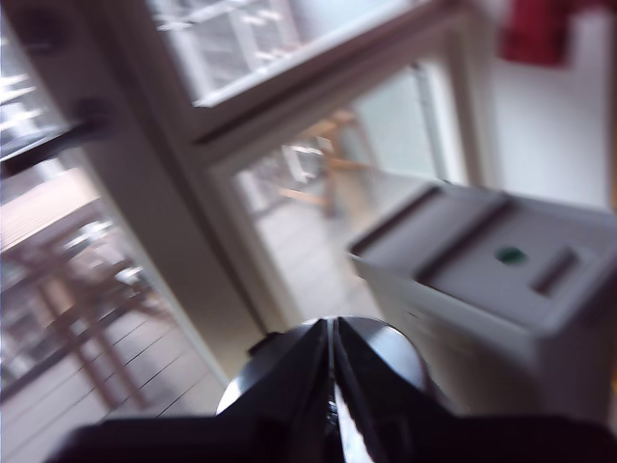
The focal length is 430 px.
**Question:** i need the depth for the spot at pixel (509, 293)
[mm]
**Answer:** 579

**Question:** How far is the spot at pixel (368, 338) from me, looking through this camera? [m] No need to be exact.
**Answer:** 0.61

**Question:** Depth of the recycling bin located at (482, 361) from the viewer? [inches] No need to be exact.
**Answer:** 25

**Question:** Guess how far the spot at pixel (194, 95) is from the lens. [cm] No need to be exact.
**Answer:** 66

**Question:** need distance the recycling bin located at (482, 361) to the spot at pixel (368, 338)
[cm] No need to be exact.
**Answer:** 17

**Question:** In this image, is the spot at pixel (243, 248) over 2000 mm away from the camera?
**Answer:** no

